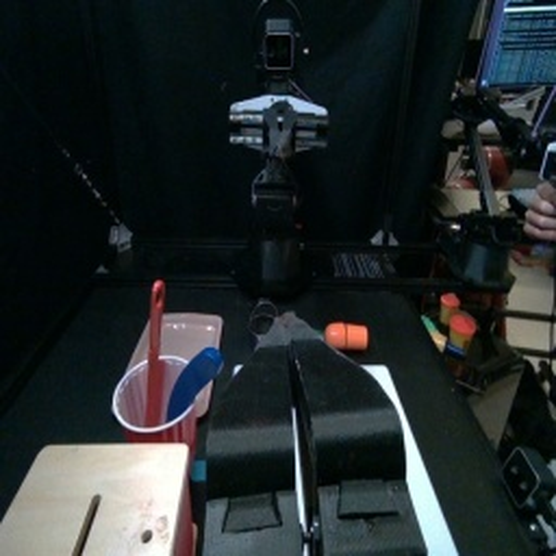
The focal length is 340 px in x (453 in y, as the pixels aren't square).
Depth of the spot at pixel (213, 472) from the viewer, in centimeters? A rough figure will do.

The distance between the lens and the spot at pixel (213, 472) is 7 centimeters.

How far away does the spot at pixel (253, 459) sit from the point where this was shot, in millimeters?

In this image, the depth of the spot at pixel (253, 459) is roughly 70 millimeters.

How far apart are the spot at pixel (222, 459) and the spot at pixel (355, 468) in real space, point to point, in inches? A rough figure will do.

Between the spot at pixel (222, 459) and the spot at pixel (355, 468), the distance is 1 inch.

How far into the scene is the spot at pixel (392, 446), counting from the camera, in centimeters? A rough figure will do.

The camera sees the spot at pixel (392, 446) at a depth of 7 centimeters.

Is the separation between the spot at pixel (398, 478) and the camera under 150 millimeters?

yes

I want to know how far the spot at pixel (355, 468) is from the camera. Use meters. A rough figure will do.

The estimated depth of the spot at pixel (355, 468) from the camera is 0.07 meters.

